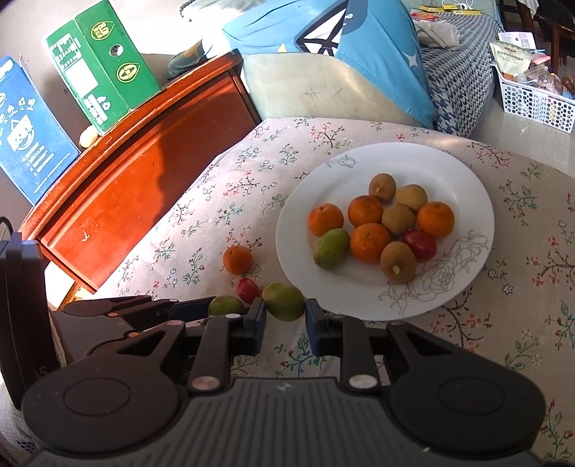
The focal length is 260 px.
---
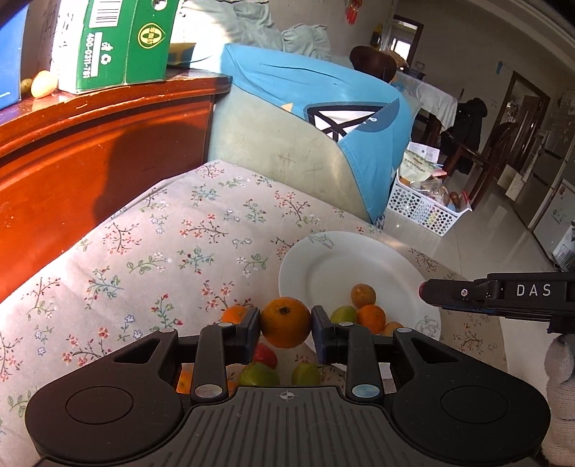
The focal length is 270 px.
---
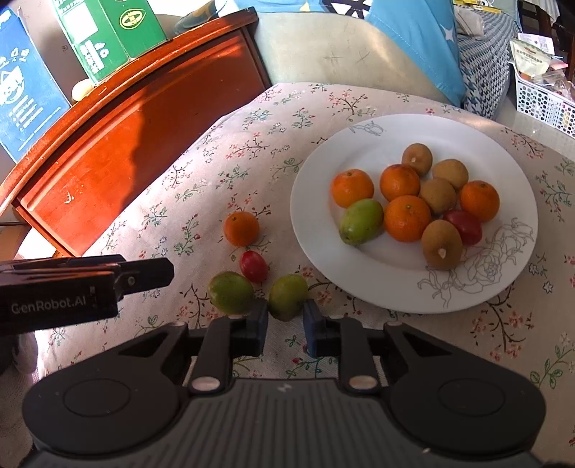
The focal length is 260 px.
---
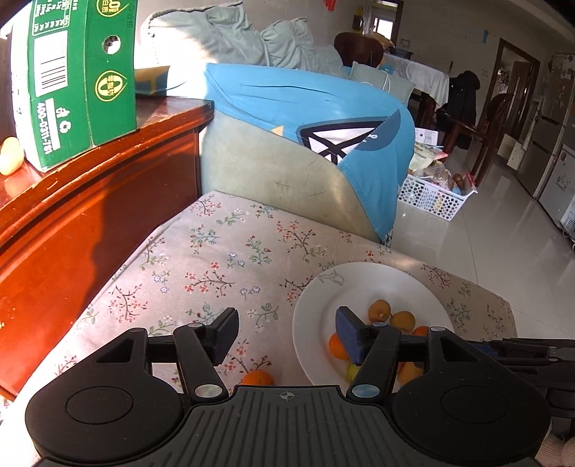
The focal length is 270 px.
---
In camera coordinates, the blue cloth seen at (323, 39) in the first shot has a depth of 10.9 inches.
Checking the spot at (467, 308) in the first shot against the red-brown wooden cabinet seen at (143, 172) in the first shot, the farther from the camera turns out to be the red-brown wooden cabinet seen at (143, 172) in the first shot.
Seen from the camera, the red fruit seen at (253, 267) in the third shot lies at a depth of 7.6 inches.
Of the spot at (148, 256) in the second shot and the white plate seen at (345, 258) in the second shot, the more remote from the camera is the white plate seen at (345, 258) in the second shot.
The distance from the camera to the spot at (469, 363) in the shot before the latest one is 2.2 inches.
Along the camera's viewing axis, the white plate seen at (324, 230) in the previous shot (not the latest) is 7.7 inches out.
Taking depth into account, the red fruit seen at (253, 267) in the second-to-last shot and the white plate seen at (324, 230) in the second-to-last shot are 2.3 inches apart.
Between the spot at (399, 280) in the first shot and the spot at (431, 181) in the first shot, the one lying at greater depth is the spot at (431, 181) in the first shot.
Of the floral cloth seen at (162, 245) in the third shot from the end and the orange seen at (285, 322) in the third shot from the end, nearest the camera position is the orange.
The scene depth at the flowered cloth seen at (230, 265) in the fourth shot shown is 13.4 inches.
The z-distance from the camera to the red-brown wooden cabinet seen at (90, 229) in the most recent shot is 9.7 inches.
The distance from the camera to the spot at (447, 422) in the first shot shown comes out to 1.5 inches.
